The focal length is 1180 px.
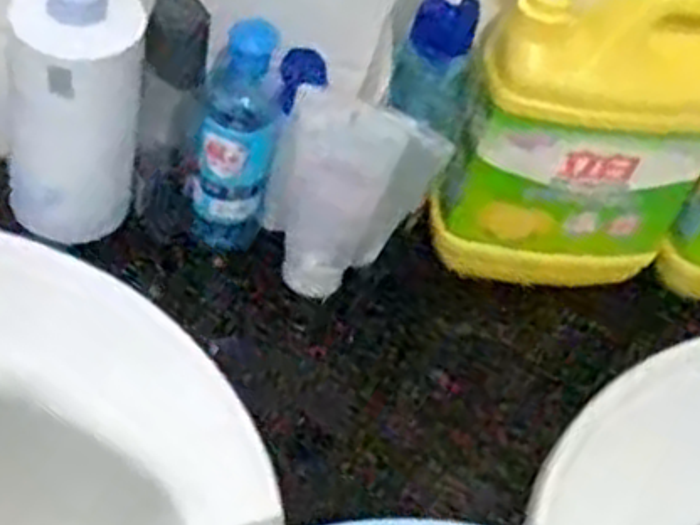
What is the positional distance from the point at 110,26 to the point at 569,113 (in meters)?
0.268

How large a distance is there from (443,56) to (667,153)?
0.480 feet

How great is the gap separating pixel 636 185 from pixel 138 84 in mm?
306

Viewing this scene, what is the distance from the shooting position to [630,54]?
28.71 inches

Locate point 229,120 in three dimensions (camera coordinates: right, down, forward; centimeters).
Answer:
(-7.7, -9.1, 76.0)

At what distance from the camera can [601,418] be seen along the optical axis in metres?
0.750

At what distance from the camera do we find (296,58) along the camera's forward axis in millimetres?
765

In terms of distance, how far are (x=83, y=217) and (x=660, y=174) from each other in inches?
13.94

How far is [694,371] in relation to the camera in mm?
792

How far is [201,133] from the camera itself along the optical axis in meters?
0.752

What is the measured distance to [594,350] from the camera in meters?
0.895

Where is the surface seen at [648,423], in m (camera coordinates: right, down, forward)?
(0.177, 0.098, 0.760)

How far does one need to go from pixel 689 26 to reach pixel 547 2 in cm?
9.1

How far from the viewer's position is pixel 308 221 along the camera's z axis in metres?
0.757

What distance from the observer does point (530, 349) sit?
895 millimetres

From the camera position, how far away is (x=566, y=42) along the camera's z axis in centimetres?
72.2

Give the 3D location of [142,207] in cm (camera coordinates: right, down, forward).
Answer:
(-13.8, -3.7, 78.2)

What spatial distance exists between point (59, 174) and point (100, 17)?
0.343 ft
